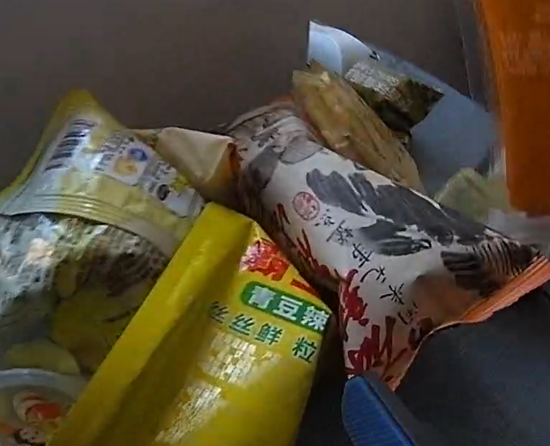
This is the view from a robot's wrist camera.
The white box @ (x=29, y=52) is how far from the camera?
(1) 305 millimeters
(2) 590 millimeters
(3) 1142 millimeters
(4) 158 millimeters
(4) 158 millimeters
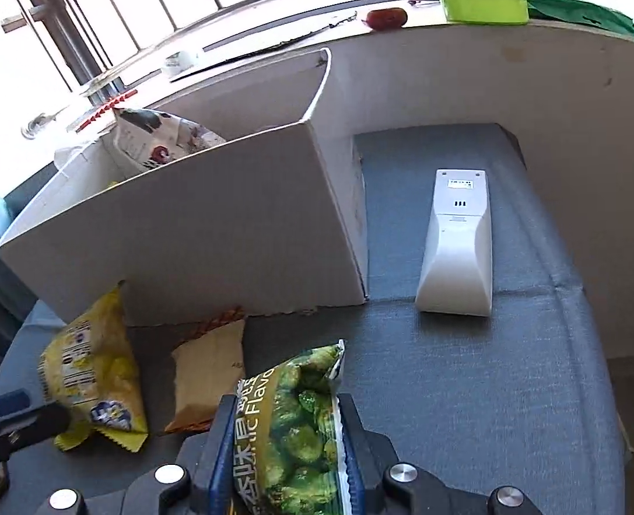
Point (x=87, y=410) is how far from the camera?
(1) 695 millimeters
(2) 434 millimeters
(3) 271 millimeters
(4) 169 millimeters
(4) 169 millimeters
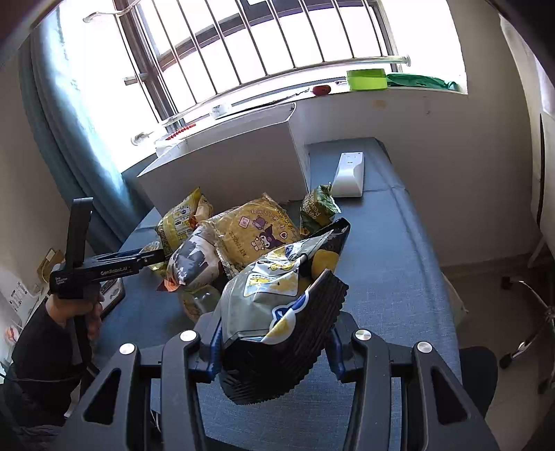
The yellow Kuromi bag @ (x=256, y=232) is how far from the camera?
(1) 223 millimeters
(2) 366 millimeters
(1) 223 millimeters
